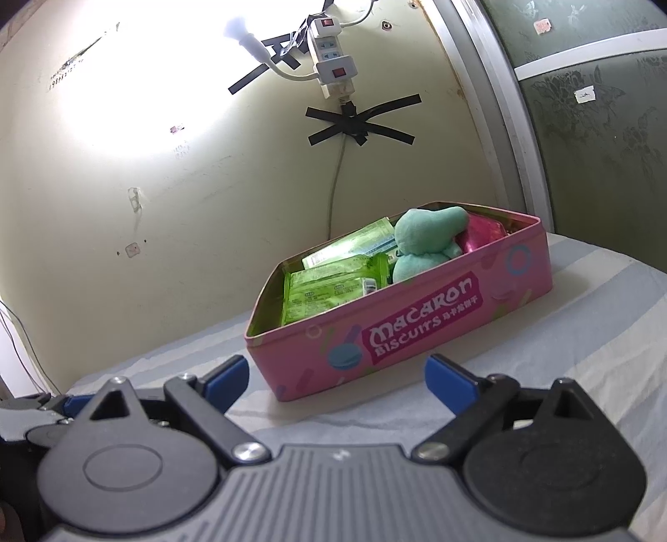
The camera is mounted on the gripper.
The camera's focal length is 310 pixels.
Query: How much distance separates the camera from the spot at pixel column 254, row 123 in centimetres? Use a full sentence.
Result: The camera depth at the spot at pixel column 254, row 123 is 49.0 cm.
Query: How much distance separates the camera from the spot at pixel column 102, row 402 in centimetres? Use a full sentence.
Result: The camera depth at the spot at pixel column 102, row 402 is 6.5 cm.
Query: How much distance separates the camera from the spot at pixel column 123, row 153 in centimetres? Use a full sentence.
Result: The camera depth at the spot at pixel column 123, row 153 is 46.3 cm.
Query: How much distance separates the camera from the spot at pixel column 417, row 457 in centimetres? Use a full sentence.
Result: The camera depth at the spot at pixel column 417, row 457 is 5.5 cm.
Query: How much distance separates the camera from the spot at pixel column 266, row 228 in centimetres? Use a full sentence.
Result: The camera depth at the spot at pixel column 266, row 228 is 55.3 cm.
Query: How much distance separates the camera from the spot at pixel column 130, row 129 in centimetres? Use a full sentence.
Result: The camera depth at the spot at pixel column 130, row 129 is 45.0 cm.
